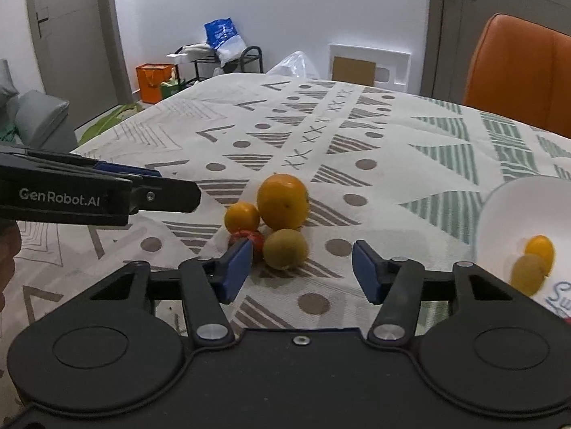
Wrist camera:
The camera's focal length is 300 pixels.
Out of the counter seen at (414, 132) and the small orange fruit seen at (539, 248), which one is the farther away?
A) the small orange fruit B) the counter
B) the counter

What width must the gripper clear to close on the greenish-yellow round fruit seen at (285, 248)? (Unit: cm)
2.8 cm

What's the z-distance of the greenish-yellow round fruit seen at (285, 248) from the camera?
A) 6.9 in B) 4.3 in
A) 6.9 in

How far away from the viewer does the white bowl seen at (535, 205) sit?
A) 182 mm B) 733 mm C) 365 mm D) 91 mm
A) 182 mm

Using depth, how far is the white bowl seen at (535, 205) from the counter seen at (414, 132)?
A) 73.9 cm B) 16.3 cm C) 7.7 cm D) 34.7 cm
B) 16.3 cm

